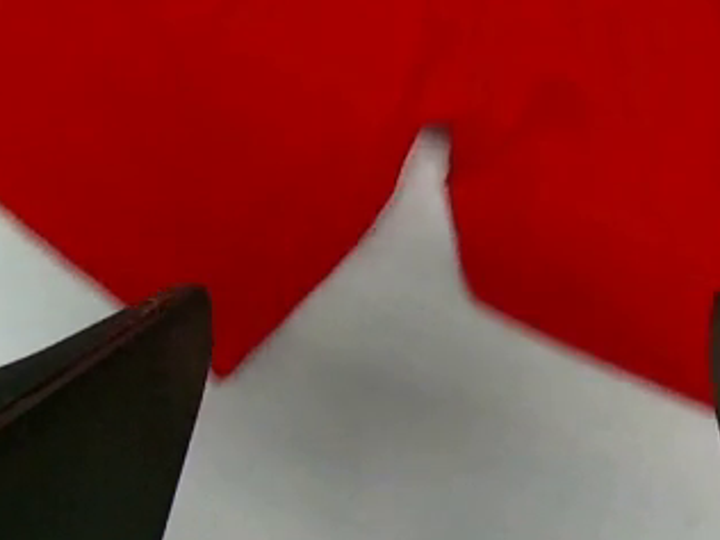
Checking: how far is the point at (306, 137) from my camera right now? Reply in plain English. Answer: Depth: 0.310 m.
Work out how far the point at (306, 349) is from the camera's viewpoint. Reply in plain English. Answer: I'd estimate 0.324 m.
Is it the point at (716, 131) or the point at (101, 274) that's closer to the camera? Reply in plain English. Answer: The point at (716, 131) is closest.
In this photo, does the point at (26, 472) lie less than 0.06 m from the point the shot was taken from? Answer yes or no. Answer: no
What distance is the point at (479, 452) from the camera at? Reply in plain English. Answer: Roughly 0.319 m from the viewpoint.
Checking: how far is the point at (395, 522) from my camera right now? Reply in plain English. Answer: The point at (395, 522) sits about 0.330 m away.
